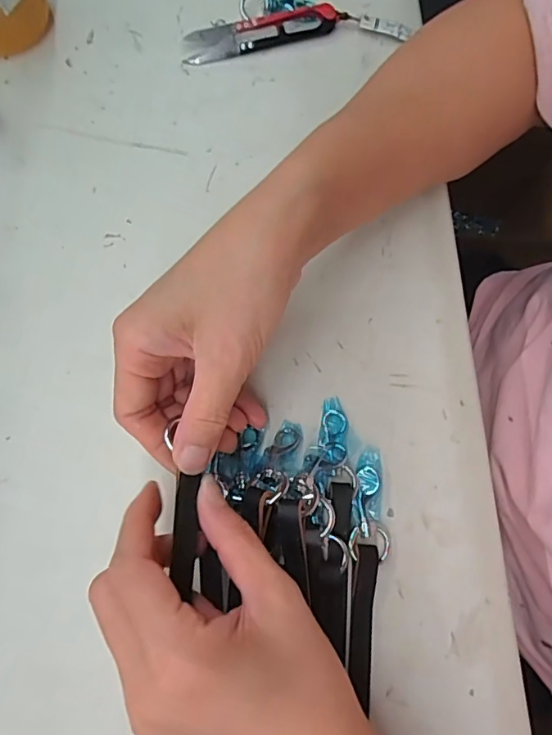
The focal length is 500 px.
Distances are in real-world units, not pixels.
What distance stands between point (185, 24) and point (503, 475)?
0.38 meters

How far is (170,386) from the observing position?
266 mm

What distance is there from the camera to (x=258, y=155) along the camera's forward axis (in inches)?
12.92

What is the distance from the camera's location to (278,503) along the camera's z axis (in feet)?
0.80

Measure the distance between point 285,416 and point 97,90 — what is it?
25.6 cm

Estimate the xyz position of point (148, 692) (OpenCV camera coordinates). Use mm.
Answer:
(-46, 118, 183)

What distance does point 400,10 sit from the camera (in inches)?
13.67

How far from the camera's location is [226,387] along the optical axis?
221 millimetres

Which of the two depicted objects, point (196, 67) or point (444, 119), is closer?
point (444, 119)

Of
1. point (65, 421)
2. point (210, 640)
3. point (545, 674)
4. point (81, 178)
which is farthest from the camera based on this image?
point (545, 674)

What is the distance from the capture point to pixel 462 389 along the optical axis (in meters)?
0.29

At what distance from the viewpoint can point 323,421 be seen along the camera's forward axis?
0.925ft

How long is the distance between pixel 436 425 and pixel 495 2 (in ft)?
0.77

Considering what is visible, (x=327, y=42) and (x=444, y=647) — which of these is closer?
(x=444, y=647)

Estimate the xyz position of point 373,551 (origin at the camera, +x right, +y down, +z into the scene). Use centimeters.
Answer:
(5.2, 9.7, 26.5)

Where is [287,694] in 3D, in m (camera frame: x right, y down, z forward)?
(0.005, 0.124, 0.191)

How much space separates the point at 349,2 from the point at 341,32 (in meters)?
0.03

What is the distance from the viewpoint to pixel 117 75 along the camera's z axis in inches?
13.54

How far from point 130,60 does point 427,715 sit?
433 mm

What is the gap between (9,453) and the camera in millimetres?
284

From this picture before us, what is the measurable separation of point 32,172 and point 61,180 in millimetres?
21

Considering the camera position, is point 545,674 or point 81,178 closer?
point 81,178

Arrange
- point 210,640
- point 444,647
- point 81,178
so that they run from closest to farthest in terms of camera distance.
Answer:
point 210,640 → point 444,647 → point 81,178
